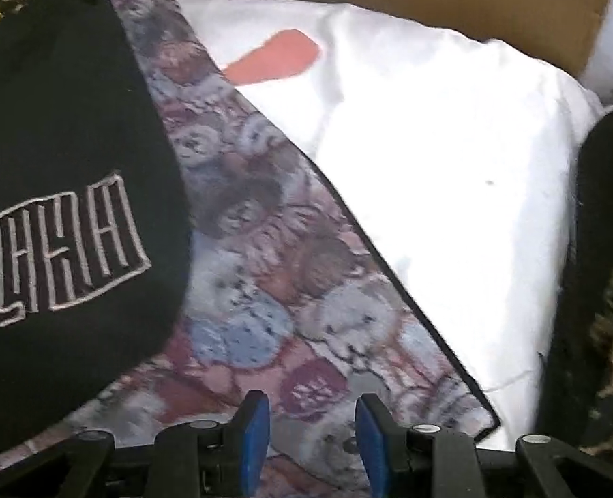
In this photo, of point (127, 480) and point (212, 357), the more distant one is point (212, 357).
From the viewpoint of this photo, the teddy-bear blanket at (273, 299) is 20.9 cm away.
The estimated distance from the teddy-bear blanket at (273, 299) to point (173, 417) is 6.3 cm.
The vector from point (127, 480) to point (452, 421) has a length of 11.9 cm.
